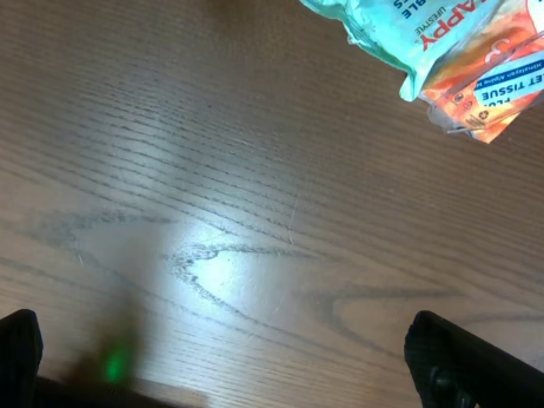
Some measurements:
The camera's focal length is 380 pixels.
- With left and right reversed by mistake, which of the teal pack at x=405, y=19 or the orange packet at x=490, y=78 would be picked as 'the one on the left'? Return JSON.
- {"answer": "the orange packet"}
- If columns are counted from the image's left edge, is the teal pack at x=405, y=19's column number minus the orange packet at x=490, y=78's negative or positive? Return JSON.
- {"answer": "negative"}
